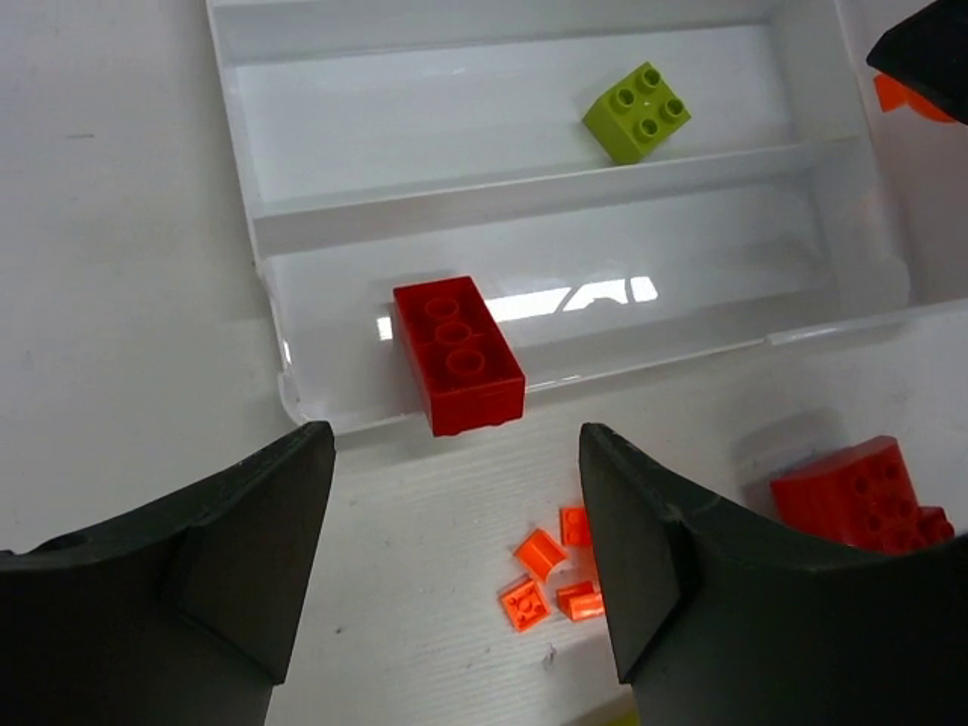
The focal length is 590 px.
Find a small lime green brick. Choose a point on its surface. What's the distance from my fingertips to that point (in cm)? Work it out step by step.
Where the fingertips would meet: at (463, 436), depth ≈ 14.9 cm
Small lime green brick: at (637, 114), depth ≈ 25.1 cm
Forward = object depth - fingertip depth = 25.1 - 14.9 = 10.2 cm
Right of the fingertips ≈ 7.0 cm
Down from the fingertips ≈ -12.6 cm
Total distance = √(forward² + right² + down²) = √(10.2² + 7.0² + (-12.6)²) = 17.7 cm
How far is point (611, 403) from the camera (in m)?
0.261
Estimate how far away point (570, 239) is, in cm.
26.1
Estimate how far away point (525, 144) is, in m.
0.260
